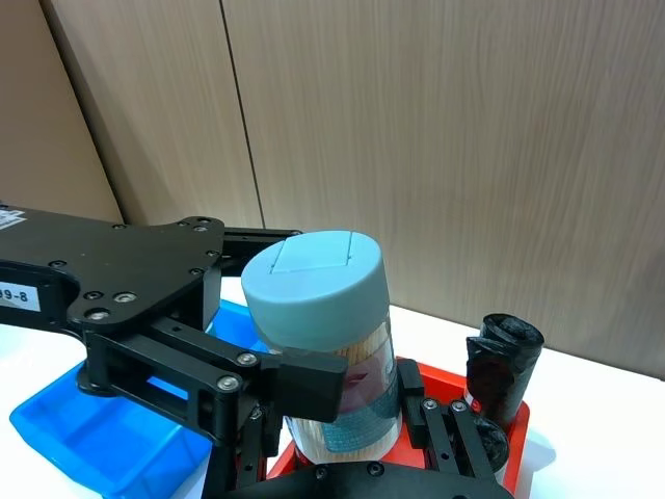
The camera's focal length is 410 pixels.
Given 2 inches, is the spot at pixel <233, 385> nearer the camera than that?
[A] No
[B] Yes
A
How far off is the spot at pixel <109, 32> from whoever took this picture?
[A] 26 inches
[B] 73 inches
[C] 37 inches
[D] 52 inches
A
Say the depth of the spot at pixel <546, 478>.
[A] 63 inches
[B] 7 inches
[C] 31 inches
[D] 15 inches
D
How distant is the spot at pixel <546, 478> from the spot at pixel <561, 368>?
6 inches
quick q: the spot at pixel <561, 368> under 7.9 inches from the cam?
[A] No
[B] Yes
A
